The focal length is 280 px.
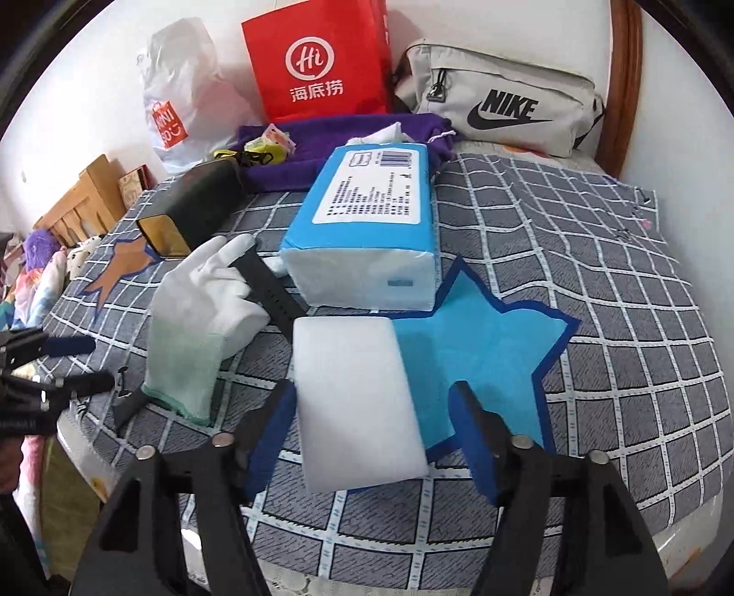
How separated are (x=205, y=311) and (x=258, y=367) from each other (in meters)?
0.05

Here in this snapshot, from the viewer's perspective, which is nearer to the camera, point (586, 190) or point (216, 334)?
point (216, 334)

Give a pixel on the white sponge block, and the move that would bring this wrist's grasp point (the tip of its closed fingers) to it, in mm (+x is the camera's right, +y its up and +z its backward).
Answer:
(356,404), offset (-8, -3, 13)

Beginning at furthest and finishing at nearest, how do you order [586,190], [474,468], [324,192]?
1. [586,190]
2. [324,192]
3. [474,468]

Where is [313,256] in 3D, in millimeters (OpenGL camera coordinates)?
(-33, 31, -154)

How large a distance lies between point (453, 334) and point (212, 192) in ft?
0.92

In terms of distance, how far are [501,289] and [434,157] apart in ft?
0.51

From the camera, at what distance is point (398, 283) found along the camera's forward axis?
0.534 feet

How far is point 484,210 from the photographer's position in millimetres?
245

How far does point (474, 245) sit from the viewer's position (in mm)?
217

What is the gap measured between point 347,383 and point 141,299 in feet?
0.83

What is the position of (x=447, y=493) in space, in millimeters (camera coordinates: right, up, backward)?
(36, -87, -112)

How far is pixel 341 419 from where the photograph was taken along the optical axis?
0.368 feet

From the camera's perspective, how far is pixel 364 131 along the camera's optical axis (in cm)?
39.3

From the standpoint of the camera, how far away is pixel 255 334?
18.1 cm

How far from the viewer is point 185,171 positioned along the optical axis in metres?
0.44

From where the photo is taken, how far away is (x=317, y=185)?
0.19 metres

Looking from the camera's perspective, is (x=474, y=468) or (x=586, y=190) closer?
(x=474, y=468)
